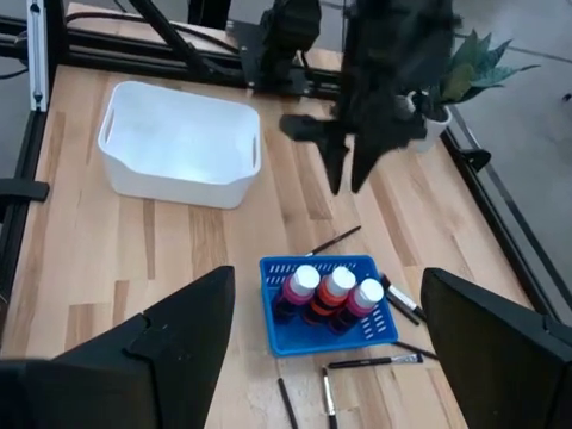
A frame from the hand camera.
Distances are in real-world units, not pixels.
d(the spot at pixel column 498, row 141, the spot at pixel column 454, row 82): 236.8 centimeters.
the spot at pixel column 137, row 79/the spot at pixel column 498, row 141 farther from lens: The spot at pixel column 498, row 141.
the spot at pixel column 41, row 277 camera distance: 42.6 centimeters.
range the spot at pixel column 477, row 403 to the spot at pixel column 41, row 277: 46.5 centimeters.
